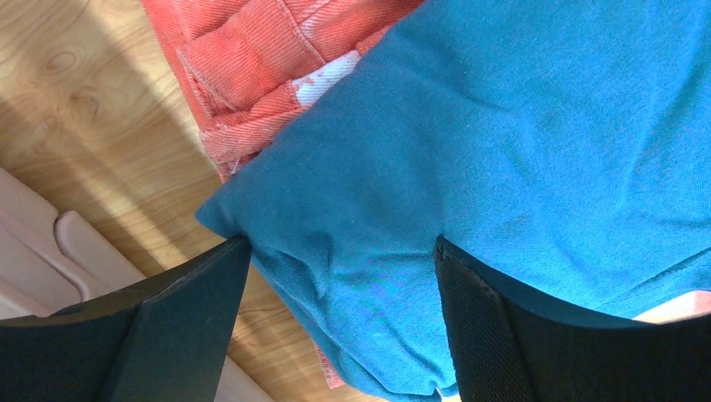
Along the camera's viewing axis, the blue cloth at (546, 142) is 12.4 cm out.
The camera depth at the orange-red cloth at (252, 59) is 12.5 cm.
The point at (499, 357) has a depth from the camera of 8.2 cm.
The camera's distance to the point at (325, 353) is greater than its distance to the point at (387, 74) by 6.3 cm.
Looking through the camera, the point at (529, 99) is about 11.7 cm away.
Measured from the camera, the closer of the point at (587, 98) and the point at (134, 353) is the point at (134, 353).
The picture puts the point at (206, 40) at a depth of 12.3 cm.
